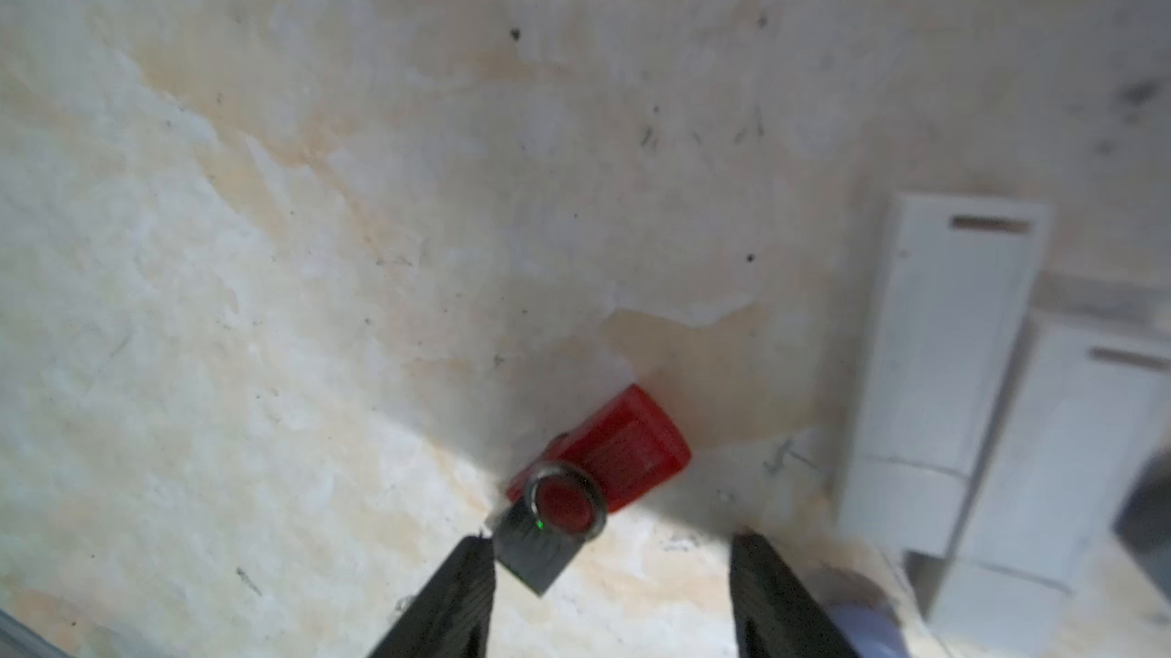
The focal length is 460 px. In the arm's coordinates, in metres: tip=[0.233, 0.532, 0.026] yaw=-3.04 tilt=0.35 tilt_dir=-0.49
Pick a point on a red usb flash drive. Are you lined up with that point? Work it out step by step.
Red usb flash drive: at (605, 460)
Spot straight below the gripper: (606, 530)
Error right in the picture ≈ 0.001 m
Error up in the picture ≈ 0.019 m
Picture right, in the arm's axes = (cos(yaw), sin(yaw)) = (cos(-3.04), sin(-3.04)) = (-0.995, -0.101)
Picture up, in the arm's axes = (-sin(yaw), cos(yaw)) = (0.101, -0.995)
Move = error right × picture right + error up × picture up = 0.001 × (-0.995, -0.101) + 0.019 × (0.101, -0.995) = (0.001, -0.019) m
New position = tip + move = (0.233, 0.532) + (0.001, -0.019) = (0.234, 0.513) m
Length of the move = √(0.001² + (-0.019)²) = 0.019 m
Lined up (within 0.02 m)? 0.019 < 0.02, so yes
